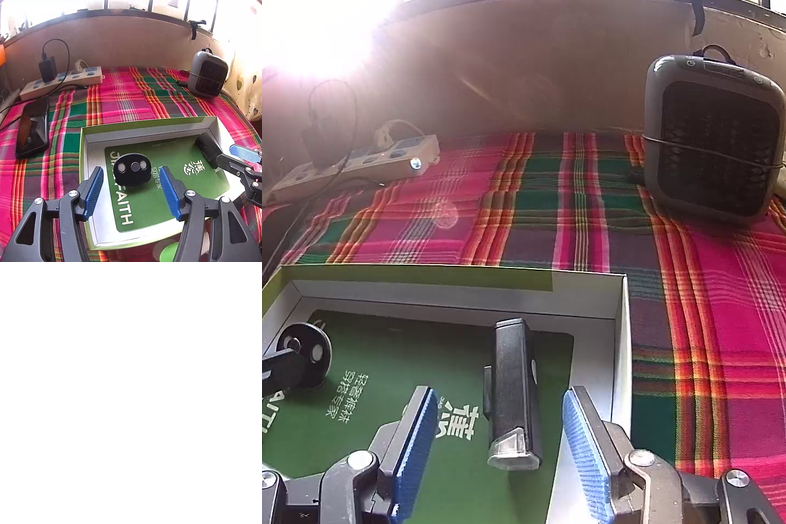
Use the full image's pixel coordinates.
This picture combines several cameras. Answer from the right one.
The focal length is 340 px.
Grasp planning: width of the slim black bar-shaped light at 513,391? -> 2.1 cm
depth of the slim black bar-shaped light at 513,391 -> 13.6 cm
